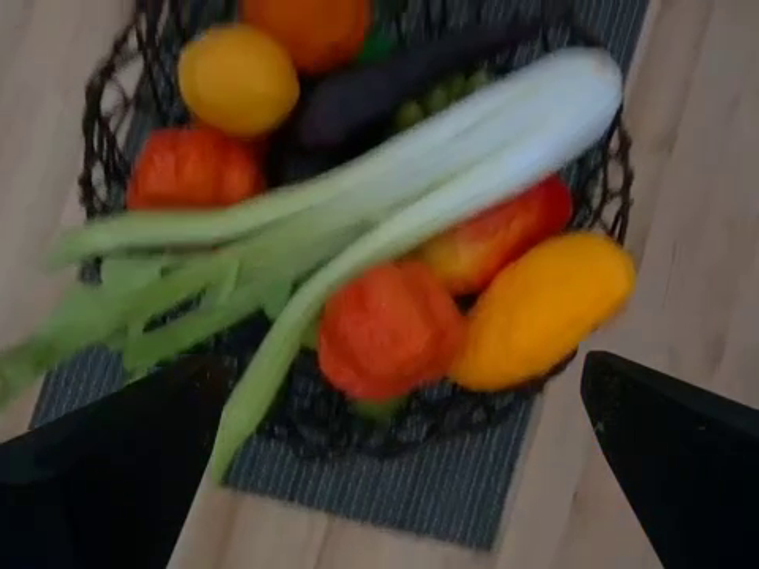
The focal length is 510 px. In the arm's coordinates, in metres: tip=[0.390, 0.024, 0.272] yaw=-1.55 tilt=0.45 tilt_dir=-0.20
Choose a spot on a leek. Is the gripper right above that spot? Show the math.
Leek: pixel (380, 190)
Going straight down, the gripper lands at: (361, 356)
Offset right in the picture ≈ 0.011 m
Offset up in the picture ≈ 0.083 m
Picture right, in the arm's axes = (cos(yaw), sin(yaw)) = (cos(-1.55), sin(-1.55)) = (0.021, -1.000)
Picture up, in the arm's axes = (-sin(yaw), cos(yaw)) = (1.000, 0.021)
Move = offset right × picture right + offset up × picture up = 0.011 × (0.021, -1.000) + 0.083 × (1.000, 0.021) = (0.083, -0.009) m
New position = tip + move = (0.390, 0.024) + (0.083, -0.009) = (0.473, 0.015) m
Length of the move = √(0.083² + (-0.009)²) = 0.083 m
Lined up (within 0.02 m)? 0.083 ≥ 0.02, so no
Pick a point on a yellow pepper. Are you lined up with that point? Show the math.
Yellow pepper: pixel (541, 308)
Going straight down, the gripper lands at: (361, 356)
Offset right in the picture ≈ 0.093 m
Offset up in the picture ≈ 0.023 m
Picture right, in the arm's axes = (cos(yaw), sin(yaw)) = (cos(-1.55), sin(-1.55)) = (0.021, -1.000)
Picture up, in the arm's axes = (-sin(yaw), cos(yaw)) = (1.000, 0.021)
Move = offset right × picture right + offset up × picture up = 0.093 × (0.021, -1.000) + 0.023 × (1.000, 0.021) = (0.025, -0.093) m
New position = tip + move = (0.390, 0.024) + (0.025, -0.093) = (0.415, -0.069) m
Length of the move = √(0.025² + (-0.093)²) = 0.096 m
Lined up (within 0.02 m)? 0.096 ≥ 0.02, so no
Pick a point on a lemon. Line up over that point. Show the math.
Lemon: pixel (239, 79)
Going straight down, the gripper lands at: (361, 356)
Offset right in the picture ≈ -0.060 m
Offset up in the picture ≈ 0.138 m
Picture right, in the arm's axes = (cos(yaw), sin(yaw)) = (cos(-1.55), sin(-1.55)) = (0.021, -1.000)
Picture up, in the arm's axes = (-sin(yaw), cos(yaw)) = (1.000, 0.021)
Move = offset right × picture right + offset up × picture up = -0.060 × (0.021, -1.000) + 0.138 × (1.000, 0.021) = (0.137, 0.063) m
New position = tip + move = (0.390, 0.024) + (0.137, 0.063) = (0.527, 0.087) m
Length of the move = √(0.137² + 0.063²) = 0.151 m
Lined up before the move (within 0.02 m)? 0.151 ≥ 0.02, so no
